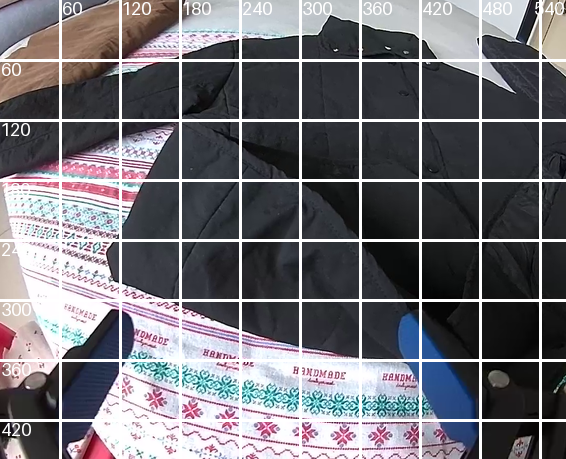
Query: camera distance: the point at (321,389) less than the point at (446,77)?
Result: yes
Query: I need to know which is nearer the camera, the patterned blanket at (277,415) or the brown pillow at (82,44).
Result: It's the patterned blanket.
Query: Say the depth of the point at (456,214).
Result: Estimated at 30.2 centimeters.
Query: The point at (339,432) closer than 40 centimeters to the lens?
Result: yes
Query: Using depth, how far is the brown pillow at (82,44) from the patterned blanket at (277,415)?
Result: About 68.7 centimeters.
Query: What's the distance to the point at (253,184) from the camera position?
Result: Maybe 20.3 centimeters.
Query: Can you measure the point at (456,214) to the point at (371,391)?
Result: The distance is about 20.2 centimeters.
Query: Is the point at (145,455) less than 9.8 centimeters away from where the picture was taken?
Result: no
